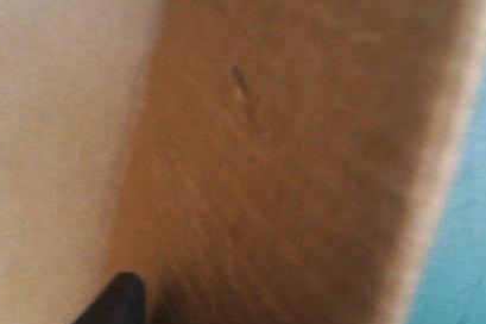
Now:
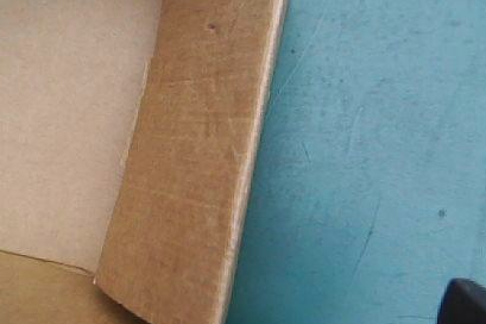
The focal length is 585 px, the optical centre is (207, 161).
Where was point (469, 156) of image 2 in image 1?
out of view
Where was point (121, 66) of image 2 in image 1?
[14, 6]
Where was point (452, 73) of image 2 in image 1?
out of view
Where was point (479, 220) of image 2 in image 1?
out of view
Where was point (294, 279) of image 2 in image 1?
out of view
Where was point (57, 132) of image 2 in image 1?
out of view
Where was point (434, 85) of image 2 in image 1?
out of view
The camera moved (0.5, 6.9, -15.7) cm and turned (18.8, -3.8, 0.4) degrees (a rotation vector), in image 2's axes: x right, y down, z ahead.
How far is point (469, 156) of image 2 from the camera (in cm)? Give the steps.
In image 1: out of view, so can't triangulate
Depth ≈ 31.0 cm
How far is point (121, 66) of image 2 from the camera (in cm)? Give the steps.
In image 1: (14, 6)
Lens distortion: small
With the camera's turn undone = (14, 6) rotated by (-18.8, 3.8, -0.4) degrees = (61, 204)
Parallax in y = 204 − 66 = 138 px
Pixels from centre = 204 − 161 = 43 px
Depth = (focal length × move down − pixels from centre × move ahead) ÷ parallax = (585 × 6.9 − 43 × (-15.7)) ÷ 138 = (4036.5 − (-675.1)) ÷ 138 = 4711.6 ÷ 138 = 34.1 cm
